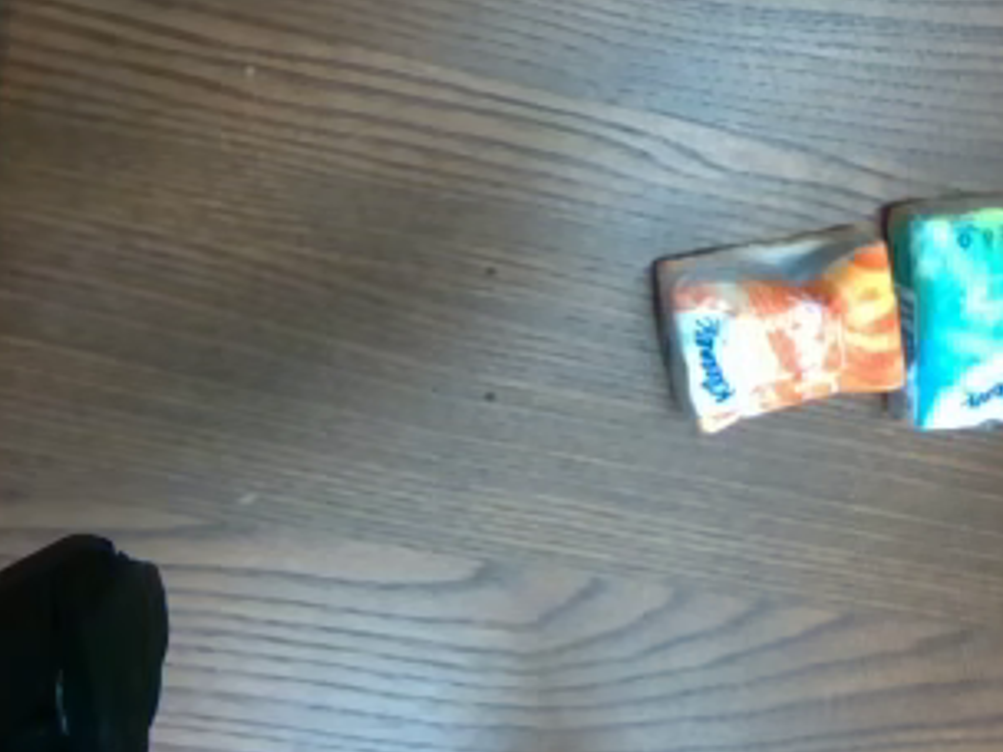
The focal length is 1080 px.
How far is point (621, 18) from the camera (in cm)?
35.3
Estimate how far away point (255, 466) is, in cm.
35.3
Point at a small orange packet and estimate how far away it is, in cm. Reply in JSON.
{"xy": [780, 308], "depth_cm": 34.1}
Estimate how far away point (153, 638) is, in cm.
10.1
